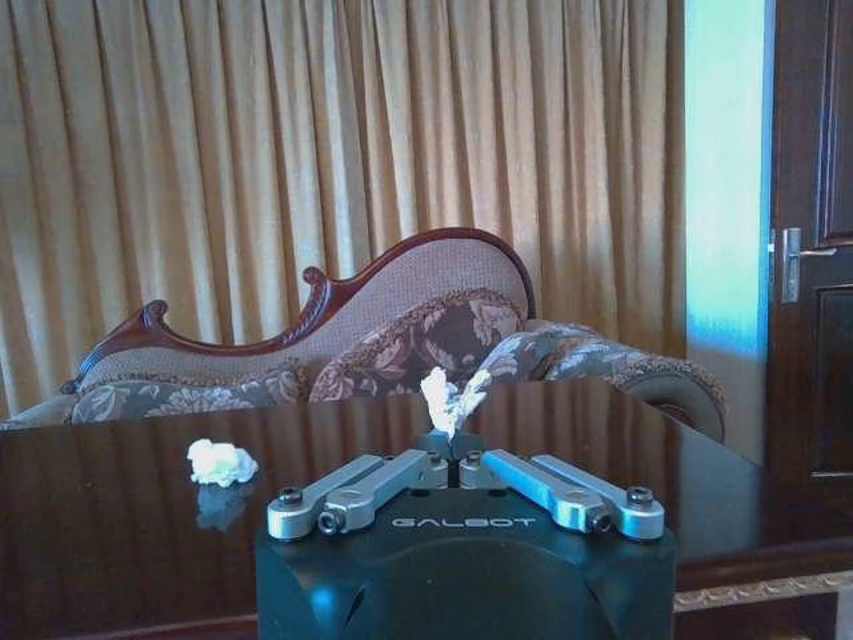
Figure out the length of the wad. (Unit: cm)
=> 6.4 cm.
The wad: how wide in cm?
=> 3.9 cm.
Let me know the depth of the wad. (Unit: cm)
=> 48.8 cm.
